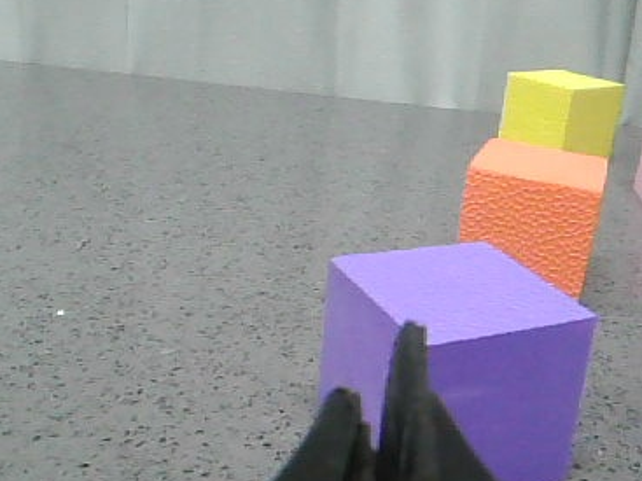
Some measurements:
The camera is separated from the surface at (261, 474) by 26.1 centimeters.
The surface at (46, 237) sits 42.1 centimeters from the camera.
The distance from the camera to the surface at (4, 455) comes out to 26.4 centimeters.
The surface at (123, 312) sits 35.5 centimeters from the camera.
The distance between the lens and the surface at (294, 242) is 44.0 centimeters.
From where the picture was taken, the surface at (181, 175) is about 52.5 centimeters away.
The Euclidean distance from the surface at (294, 242) to the surface at (261, 474) measures 19.2 centimeters.
